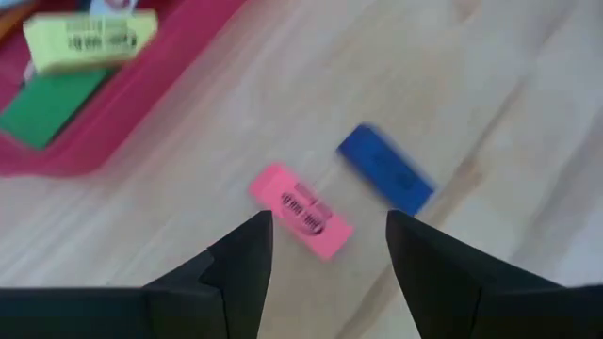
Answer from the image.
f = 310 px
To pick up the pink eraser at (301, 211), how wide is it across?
Maybe 19 mm.

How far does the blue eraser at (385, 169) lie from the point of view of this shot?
Roughly 149 mm from the viewpoint.

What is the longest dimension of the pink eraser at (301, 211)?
close to 51 mm

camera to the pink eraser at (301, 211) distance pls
I'd estimate 141 mm.

